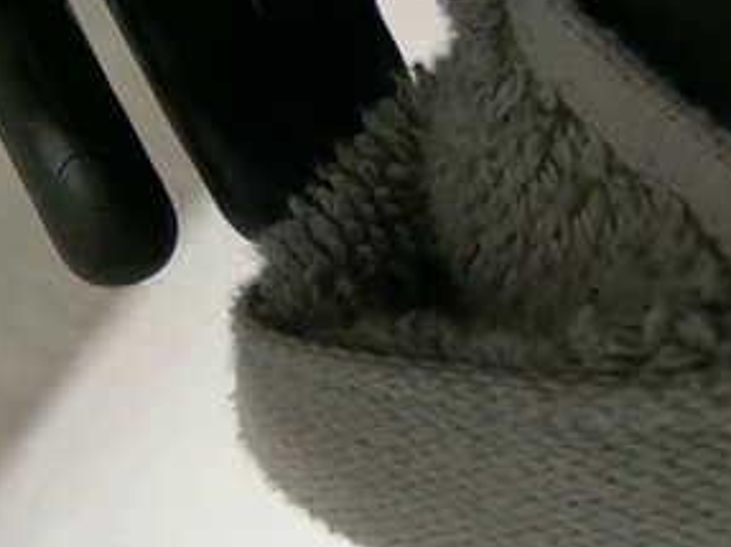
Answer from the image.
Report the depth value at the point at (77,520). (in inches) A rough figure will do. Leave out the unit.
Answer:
21
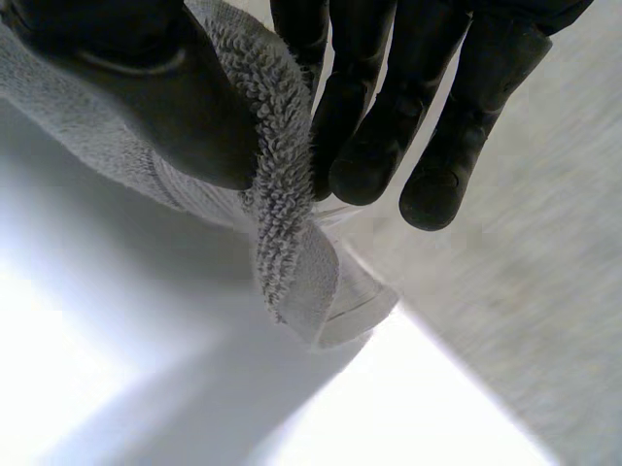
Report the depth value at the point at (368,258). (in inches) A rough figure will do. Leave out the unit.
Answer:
25
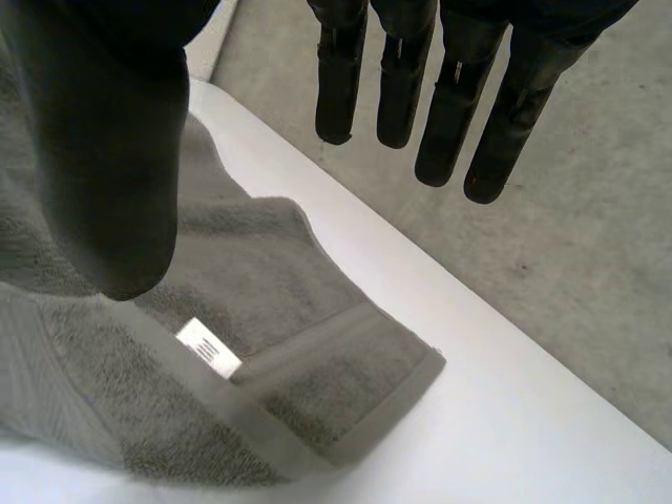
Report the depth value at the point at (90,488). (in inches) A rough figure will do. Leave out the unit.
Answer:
8
